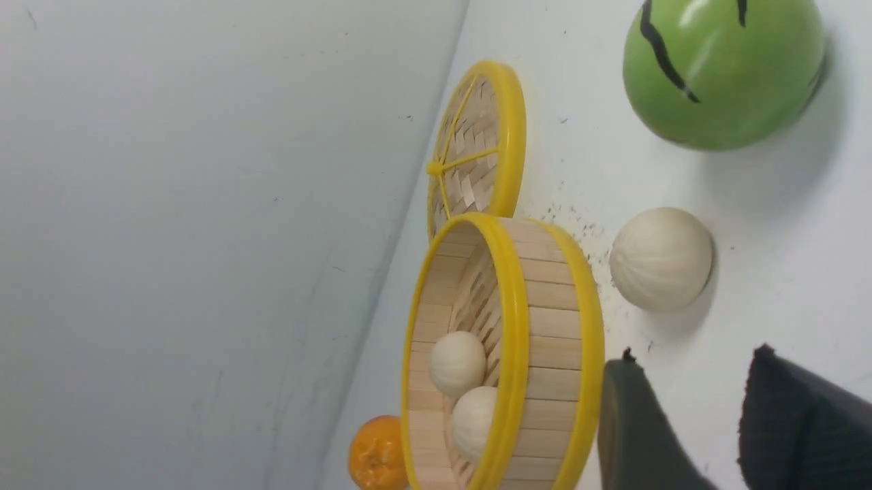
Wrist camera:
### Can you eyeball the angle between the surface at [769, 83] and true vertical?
Roughly 1 deg

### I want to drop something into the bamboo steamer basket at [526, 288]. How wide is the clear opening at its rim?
Roughly 216 millimeters

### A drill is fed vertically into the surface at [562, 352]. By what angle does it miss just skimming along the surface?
Roughly 1 deg

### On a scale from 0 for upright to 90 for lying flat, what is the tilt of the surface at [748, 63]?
Roughly 19 deg

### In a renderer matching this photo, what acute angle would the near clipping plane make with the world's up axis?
Roughly 18 deg

